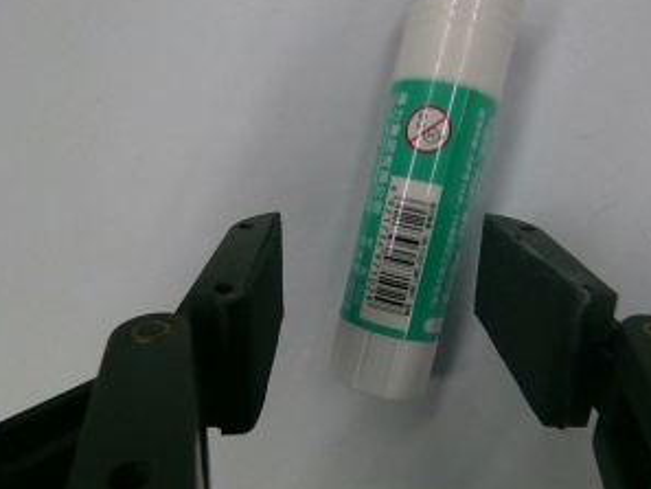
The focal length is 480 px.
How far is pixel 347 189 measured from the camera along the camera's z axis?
0.443 ft

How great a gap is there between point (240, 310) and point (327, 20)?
0.098m

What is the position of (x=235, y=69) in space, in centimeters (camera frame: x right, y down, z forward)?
(-2.7, -5.3, 14.6)

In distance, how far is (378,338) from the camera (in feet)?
0.353

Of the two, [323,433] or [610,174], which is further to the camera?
[323,433]

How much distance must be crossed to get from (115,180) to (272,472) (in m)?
0.105

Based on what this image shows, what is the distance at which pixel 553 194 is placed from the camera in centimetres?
11.7

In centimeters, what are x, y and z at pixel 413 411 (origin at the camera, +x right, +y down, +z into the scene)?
(2.4, 4.6, 12.9)

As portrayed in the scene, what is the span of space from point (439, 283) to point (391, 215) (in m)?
0.019

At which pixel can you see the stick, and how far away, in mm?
(424, 191), 104 mm

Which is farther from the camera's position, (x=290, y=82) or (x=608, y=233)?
(x=290, y=82)

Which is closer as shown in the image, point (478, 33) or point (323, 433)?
point (478, 33)

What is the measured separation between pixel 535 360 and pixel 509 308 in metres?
0.012

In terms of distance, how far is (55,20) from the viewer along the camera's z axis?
168 millimetres

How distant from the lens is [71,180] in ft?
0.545

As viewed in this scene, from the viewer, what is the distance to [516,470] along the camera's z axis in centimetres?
12.0

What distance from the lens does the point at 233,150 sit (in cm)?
14.6

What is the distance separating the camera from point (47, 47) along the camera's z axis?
0.555 feet
